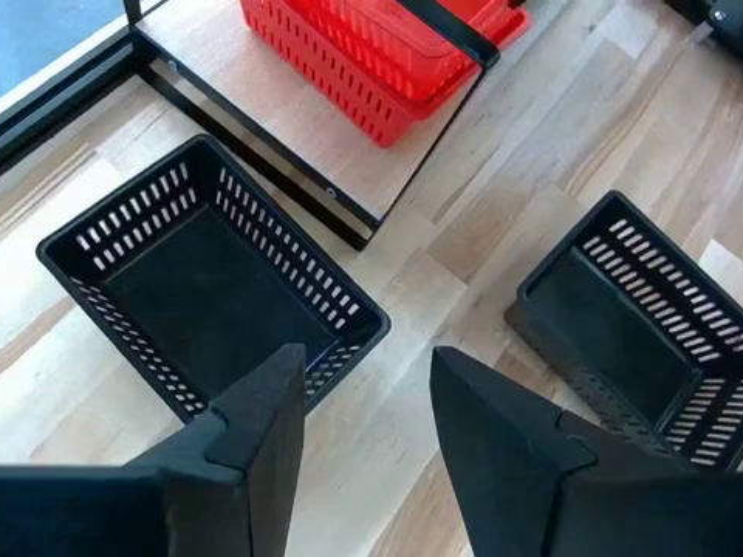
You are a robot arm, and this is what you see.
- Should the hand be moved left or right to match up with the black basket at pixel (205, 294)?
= left
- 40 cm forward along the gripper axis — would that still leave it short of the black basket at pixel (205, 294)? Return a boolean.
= false
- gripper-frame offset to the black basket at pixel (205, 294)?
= left: 9.1 cm / down: 5.9 cm / forward: 19.7 cm
